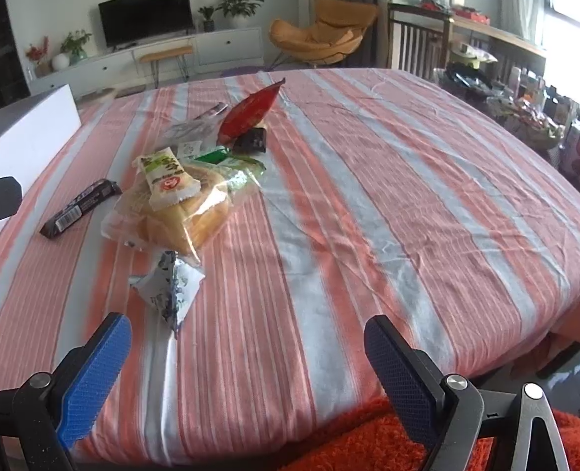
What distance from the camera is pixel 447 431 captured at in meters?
0.055

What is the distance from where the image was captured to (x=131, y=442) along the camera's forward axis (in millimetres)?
142

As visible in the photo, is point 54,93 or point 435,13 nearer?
point 54,93

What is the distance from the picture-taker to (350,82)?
0.625 metres

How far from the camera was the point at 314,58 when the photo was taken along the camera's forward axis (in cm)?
183.7

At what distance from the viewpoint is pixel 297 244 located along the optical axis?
0.265 meters

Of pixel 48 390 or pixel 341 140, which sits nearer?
pixel 48 390

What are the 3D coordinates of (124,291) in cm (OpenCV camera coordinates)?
(-13.3, 4.7, 22.2)

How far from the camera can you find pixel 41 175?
366 millimetres

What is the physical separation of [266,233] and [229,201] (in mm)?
44

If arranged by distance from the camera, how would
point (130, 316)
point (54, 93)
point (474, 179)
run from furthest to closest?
point (54, 93), point (474, 179), point (130, 316)

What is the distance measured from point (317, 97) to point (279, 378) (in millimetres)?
504

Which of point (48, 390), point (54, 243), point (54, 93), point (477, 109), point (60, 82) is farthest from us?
point (60, 82)

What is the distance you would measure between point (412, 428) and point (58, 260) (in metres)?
0.316

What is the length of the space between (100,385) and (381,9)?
2.786 metres

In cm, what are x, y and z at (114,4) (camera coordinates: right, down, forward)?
(-153.1, -217.4, 191.4)

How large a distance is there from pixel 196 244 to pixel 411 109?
1.555ft

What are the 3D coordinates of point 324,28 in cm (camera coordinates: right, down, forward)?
(34.4, -165.4, 208.2)

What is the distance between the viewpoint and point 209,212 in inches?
9.70

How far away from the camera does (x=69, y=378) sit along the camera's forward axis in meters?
0.061

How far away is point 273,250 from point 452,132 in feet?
1.307

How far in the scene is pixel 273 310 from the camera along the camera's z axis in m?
0.218
